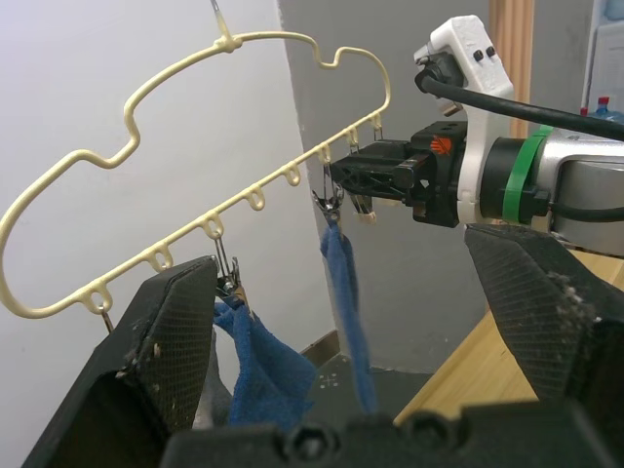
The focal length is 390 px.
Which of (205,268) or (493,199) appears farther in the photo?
(493,199)

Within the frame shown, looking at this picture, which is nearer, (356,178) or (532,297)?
(532,297)

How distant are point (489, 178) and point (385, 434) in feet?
0.550

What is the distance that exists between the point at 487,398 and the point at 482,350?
0.062 metres

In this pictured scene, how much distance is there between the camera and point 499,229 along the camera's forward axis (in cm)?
9.5

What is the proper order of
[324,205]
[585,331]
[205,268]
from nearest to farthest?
[585,331] → [205,268] → [324,205]

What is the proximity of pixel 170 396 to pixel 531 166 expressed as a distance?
18.3cm

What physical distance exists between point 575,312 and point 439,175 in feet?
0.509

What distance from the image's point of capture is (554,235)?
186mm

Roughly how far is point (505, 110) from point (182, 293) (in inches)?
6.01

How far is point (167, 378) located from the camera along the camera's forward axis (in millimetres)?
69

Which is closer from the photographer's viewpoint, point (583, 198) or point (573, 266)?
point (573, 266)

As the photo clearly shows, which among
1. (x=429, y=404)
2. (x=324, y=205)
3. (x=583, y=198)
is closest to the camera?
(x=583, y=198)

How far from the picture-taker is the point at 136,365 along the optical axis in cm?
6.1

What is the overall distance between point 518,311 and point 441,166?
140 millimetres

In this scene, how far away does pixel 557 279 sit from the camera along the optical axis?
68 mm

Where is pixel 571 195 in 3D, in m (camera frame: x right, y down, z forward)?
(0.120, -0.018, 0.177)

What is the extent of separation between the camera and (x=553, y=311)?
0.221 feet

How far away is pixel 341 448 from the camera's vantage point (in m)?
0.052

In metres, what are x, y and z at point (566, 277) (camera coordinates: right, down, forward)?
(0.045, 0.008, 0.068)

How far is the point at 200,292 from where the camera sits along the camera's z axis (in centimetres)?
9.2

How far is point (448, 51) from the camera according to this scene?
0.188 metres

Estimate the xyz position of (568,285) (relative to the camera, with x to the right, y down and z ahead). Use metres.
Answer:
(0.044, 0.009, 0.066)
